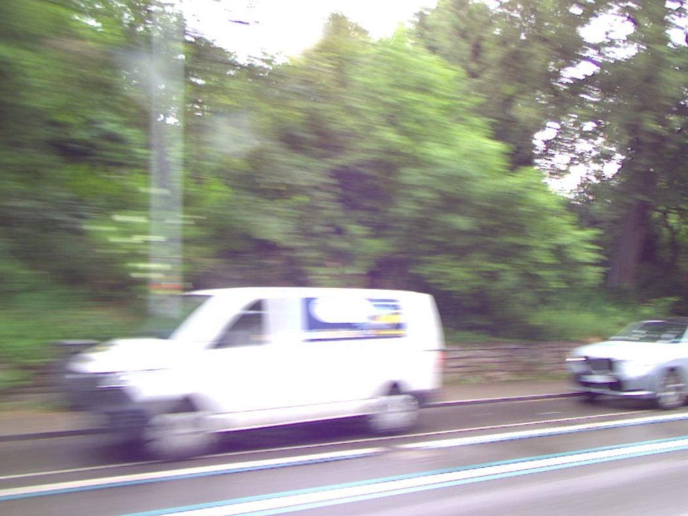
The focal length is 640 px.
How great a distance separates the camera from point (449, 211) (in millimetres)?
13894

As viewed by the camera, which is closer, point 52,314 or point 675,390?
point 52,314

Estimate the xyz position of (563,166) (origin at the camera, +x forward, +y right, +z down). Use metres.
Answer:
(19.37, 6.58, -2.63)

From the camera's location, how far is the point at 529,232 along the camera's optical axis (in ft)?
47.6

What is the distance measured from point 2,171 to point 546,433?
9.25m

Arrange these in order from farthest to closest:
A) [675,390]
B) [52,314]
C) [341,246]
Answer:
1. [341,246]
2. [675,390]
3. [52,314]

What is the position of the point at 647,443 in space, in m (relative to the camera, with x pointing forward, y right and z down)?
(7.62, 3.68, 2.16)

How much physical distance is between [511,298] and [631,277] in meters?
8.66

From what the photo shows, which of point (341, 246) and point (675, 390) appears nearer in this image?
point (675, 390)

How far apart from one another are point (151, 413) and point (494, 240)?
941 centimetres

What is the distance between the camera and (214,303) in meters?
7.55

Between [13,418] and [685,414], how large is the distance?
1010cm

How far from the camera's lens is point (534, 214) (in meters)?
14.3

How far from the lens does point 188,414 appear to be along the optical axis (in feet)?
23.6

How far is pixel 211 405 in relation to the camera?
739 centimetres

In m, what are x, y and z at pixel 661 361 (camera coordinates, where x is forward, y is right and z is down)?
(11.77, 5.89, 1.85)

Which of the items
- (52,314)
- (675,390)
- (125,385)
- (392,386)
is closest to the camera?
(125,385)

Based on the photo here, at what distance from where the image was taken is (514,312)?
55.1 ft

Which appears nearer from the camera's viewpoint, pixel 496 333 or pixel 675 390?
pixel 675 390

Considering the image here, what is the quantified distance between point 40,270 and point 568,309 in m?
14.0

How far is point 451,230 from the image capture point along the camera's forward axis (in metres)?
14.1

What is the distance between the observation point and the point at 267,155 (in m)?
12.8

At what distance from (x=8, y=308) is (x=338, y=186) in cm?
718
